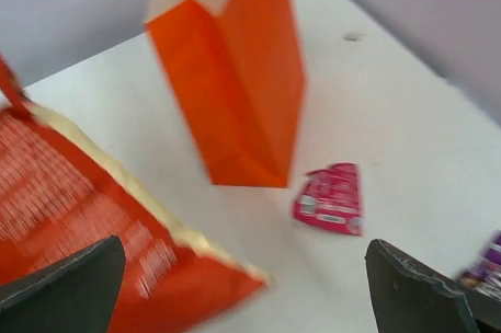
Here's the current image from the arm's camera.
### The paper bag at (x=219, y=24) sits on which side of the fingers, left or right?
Left.

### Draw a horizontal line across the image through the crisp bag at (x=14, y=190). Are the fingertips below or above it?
Below.

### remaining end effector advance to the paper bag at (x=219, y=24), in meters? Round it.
0.28 meters.

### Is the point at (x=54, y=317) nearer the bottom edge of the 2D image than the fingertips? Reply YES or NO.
YES.

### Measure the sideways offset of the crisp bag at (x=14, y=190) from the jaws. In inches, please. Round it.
Left: 5 inches.

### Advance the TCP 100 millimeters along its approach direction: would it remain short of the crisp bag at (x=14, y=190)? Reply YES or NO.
NO.

